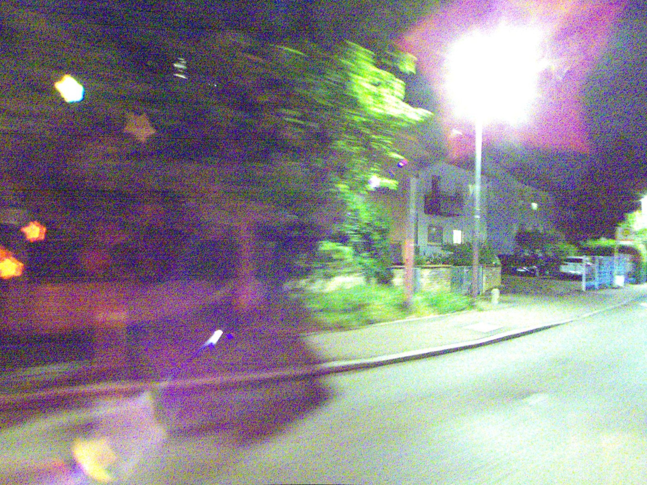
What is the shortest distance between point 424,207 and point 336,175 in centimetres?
1432

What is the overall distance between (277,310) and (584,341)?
18.9ft

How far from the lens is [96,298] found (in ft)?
26.1

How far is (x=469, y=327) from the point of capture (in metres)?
8.04

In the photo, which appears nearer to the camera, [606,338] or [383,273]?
[606,338]

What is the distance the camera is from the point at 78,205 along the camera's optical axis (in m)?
7.63

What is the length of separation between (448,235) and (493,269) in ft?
23.5

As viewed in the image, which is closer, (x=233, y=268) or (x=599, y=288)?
(x=233, y=268)

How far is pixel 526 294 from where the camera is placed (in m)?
16.0

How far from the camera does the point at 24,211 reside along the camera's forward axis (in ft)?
25.3

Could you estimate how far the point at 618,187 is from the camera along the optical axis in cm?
3855

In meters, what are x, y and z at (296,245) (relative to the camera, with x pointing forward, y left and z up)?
(10.23, 0.71, -0.06)

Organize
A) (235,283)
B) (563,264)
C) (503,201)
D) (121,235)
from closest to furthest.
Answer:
(121,235), (235,283), (563,264), (503,201)

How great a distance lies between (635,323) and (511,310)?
2.70m

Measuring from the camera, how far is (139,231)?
750 centimetres

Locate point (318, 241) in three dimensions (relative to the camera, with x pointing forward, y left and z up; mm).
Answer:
(9367, 117, 36)

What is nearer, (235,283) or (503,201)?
(235,283)

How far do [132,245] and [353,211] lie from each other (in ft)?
19.6

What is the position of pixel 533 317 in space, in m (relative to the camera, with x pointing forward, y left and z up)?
(9.91, -5.15, -1.76)

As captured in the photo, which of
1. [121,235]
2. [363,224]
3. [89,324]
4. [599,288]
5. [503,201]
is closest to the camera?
[121,235]

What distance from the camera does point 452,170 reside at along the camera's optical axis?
26.8 metres

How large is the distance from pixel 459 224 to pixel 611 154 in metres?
23.0

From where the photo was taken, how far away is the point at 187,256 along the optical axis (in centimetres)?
877
